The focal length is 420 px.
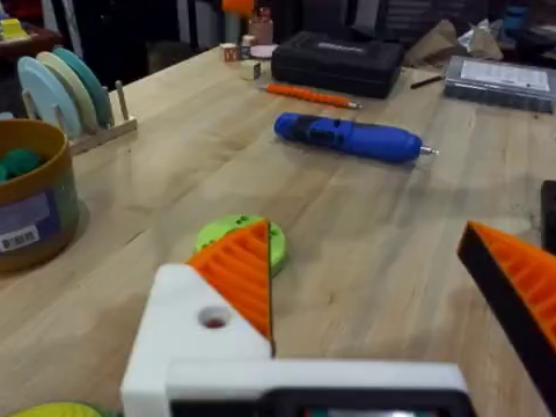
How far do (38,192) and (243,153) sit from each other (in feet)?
0.963

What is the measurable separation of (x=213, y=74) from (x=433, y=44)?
25.10 inches

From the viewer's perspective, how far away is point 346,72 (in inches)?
30.53

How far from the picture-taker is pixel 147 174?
1.787ft

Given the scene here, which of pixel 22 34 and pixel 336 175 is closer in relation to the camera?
pixel 336 175

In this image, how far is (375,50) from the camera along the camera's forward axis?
0.831m

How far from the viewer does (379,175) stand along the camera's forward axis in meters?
0.558

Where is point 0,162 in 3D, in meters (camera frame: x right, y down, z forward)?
(-0.277, -0.046, 0.416)

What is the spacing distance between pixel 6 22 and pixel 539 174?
65.06 inches

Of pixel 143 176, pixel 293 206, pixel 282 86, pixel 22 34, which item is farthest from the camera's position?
pixel 22 34

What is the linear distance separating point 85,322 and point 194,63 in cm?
72.1

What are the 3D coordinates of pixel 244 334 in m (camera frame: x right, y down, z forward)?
(-0.010, 0.036, 0.121)

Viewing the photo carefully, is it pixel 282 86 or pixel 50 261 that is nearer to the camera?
pixel 50 261

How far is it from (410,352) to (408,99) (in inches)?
22.39

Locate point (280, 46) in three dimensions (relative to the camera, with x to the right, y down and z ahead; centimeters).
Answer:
(0.5, -31.7, 83.2)

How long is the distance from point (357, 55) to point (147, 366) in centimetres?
79.4

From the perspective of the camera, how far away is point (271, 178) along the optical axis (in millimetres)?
545

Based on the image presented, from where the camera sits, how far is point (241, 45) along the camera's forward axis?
98.1 centimetres

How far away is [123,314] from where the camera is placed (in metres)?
0.358

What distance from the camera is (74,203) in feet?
1.378

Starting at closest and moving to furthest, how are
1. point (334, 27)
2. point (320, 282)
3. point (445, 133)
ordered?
point (320, 282)
point (445, 133)
point (334, 27)

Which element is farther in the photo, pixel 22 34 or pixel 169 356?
pixel 22 34

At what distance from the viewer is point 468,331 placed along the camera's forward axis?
1.172 ft
